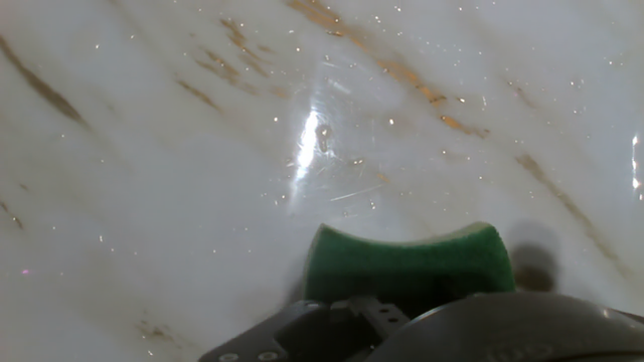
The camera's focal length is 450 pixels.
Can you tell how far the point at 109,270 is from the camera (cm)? It's roughly 23.6 cm from the lens.
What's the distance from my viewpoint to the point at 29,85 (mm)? 241 mm.
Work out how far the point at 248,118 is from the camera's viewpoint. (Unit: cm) Estimated at 24.2 cm.
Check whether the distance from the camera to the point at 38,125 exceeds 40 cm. No.
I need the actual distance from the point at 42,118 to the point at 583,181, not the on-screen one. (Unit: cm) That's roughly 28.7 cm.
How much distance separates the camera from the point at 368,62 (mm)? 244 mm or so.
